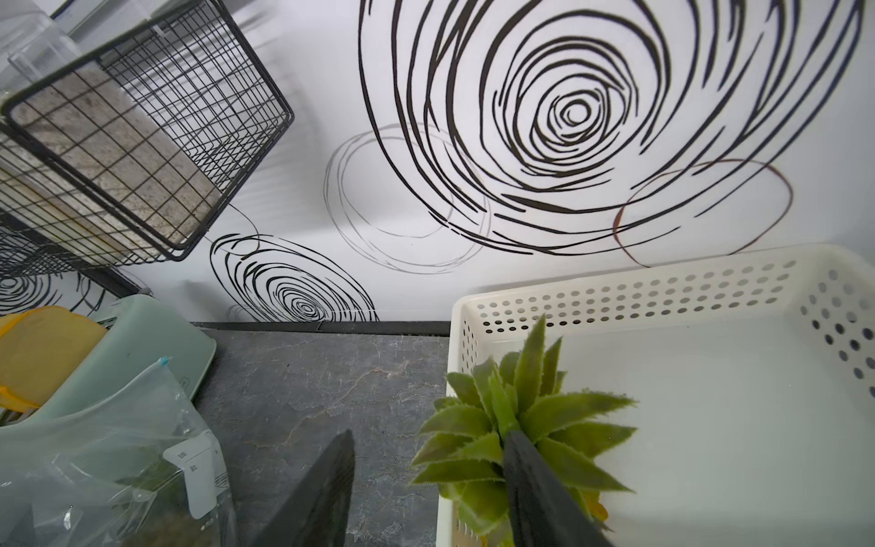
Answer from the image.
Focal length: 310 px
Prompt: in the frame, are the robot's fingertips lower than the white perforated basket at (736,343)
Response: Yes.

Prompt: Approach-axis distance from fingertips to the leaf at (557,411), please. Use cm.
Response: Roughly 3.0 cm.

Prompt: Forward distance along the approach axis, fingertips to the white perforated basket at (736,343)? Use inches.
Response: Roughly 7.1 in.

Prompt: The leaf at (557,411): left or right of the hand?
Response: Right.

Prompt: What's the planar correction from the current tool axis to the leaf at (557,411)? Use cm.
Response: Right by 5.4 cm; down by 2.1 cm.

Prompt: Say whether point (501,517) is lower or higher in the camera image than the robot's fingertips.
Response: Lower.

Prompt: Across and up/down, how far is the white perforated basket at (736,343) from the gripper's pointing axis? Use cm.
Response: Right by 30.2 cm; down by 10.5 cm.

